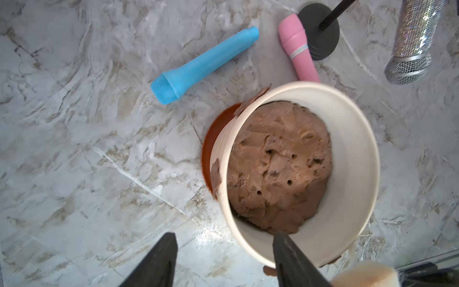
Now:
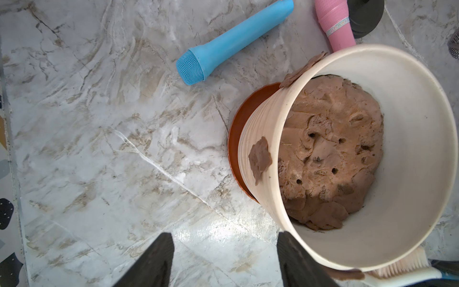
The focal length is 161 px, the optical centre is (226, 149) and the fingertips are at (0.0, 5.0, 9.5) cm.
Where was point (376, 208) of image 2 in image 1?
[327, 213]
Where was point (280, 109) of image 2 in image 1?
[229, 136]
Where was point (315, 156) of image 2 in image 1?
[272, 169]
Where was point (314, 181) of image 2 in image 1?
[272, 192]
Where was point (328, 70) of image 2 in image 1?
[277, 98]
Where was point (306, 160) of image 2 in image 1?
[264, 173]
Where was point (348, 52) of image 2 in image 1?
[287, 88]
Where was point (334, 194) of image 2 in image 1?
[290, 203]
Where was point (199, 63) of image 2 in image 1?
[171, 86]
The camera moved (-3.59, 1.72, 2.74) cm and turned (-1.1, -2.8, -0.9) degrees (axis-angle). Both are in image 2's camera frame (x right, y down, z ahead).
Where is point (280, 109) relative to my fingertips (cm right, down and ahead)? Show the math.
Match in image 1: (229, 136)
Lens distortion: small
Without the rotation = (229, 136) rotated by (1.1, 2.8, 0.9) degrees = (237, 133)
Parallax in x = 237 − 280 = -43 px
Pixels from centre = 237 − 226 = 11 px
Depth = (focal length × move right − pixels from centre × move ahead) ÷ parallax = (161 × (-3.59) − 11 × 2.74) ÷ (-43) = (-577.99 − 30.14) ÷ (-43) = -608.13 ÷ (-43) = 14.1 cm
Right of the camera ≈ 4.8 cm
Down from the camera ≈ -3.3 cm
From the fingertips = (right, down, depth) − fingertips = (4.8, -3.3, 14.1) − (0.0, 5.0, 9.5) = (4.8, -8.3, 4.6) cm
Between the fingers? no
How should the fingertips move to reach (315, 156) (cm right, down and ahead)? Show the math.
Match in image 1: (272, 169)
Lens distortion: small
Without the rotation = (272, 169) rotated by (1.1, 2.8, 0.9) degrees = (280, 167)
Parallax in x = 280 − 315 = -35 px
Pixels from centre = 280 − 226 = 54 px
Depth = (focal length × move right − pixels from centre × move ahead) ÷ parallax = (161 × (-3.59) − 54 × 2.74) ÷ (-35) = (-577.99 − 147.96) ÷ (-35) = -725.95 ÷ (-35) = 20.7 cm
Right of the camera ≈ 11.6 cm
Down from the camera ≈ 0.8 cm
From the fingertips = (right, down, depth) − fingertips = (11.6, 0.8, 20.7) − (0.0, 5.0, 9.5) = (11.6, -4.2, 11.2) cm
Between the fingers? no
